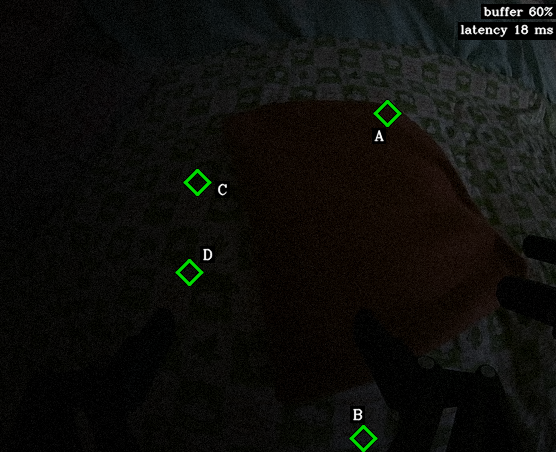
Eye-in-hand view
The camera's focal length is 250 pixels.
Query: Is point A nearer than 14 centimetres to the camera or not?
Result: nope
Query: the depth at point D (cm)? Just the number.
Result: 20.9
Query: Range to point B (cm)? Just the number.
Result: 12.2
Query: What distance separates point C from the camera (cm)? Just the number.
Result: 27.0
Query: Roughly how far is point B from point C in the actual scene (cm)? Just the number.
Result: 29.7
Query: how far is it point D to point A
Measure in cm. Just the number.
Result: 27.6
